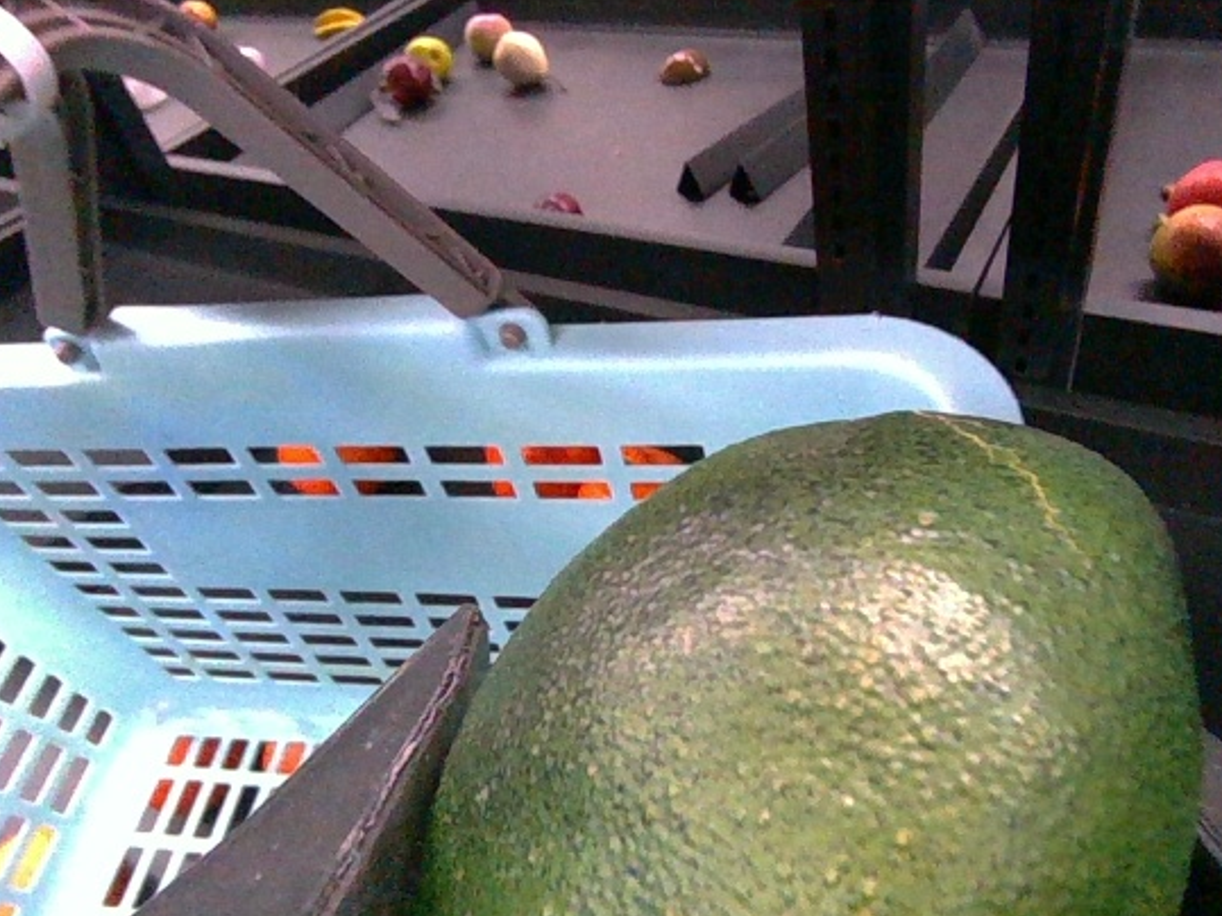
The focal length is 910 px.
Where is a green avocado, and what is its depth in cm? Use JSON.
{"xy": [837, 710], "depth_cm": 5.9}
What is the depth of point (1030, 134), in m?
0.56
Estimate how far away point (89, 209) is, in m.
0.23
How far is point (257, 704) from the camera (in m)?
0.39
